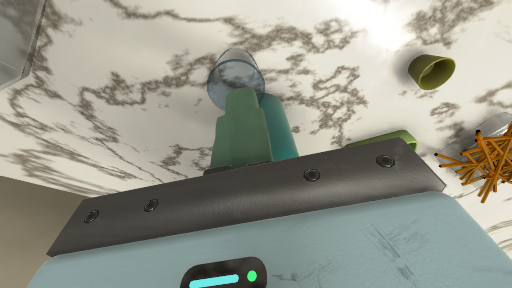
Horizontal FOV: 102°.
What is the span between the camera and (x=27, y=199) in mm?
1237

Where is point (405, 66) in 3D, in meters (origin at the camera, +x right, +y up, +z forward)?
(0.168, 0.087, 0.233)

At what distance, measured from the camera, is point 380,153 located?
6.1 cm

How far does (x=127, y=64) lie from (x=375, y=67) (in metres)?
0.266

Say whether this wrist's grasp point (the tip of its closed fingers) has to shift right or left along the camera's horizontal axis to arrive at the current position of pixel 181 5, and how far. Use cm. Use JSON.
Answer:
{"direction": "left", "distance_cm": 5.7}

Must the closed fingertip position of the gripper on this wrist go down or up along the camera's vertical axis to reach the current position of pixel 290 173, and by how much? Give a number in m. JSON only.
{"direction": "down", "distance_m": 0.039}

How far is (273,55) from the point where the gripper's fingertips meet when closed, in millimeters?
96

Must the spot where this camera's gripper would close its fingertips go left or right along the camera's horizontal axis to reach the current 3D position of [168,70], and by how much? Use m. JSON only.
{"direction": "left", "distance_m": 0.084}

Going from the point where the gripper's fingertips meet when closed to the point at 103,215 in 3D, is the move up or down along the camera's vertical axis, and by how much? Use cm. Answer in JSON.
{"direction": "down", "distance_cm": 5.3}

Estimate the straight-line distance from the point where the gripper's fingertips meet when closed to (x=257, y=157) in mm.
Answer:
71

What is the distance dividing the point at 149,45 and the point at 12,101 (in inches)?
6.96

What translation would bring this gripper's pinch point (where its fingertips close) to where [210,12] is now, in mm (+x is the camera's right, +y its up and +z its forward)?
(-32, 89, 39)

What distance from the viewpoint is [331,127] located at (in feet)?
0.930

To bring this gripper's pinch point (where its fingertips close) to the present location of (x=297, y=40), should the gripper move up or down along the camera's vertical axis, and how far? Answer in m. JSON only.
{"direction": "up", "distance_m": 0.074}

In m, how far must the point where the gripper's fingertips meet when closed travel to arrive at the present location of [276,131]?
0.048

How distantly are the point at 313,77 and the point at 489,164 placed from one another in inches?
12.01

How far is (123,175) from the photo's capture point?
31.9cm

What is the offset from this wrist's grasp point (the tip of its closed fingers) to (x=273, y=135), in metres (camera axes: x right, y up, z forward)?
(0.024, -0.023, 0.030)

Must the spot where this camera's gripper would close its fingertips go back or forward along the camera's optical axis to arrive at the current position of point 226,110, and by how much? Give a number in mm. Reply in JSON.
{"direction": "back", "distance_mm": 23}

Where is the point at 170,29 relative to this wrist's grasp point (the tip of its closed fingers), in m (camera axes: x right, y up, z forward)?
(-0.071, 0.078, 0.046)
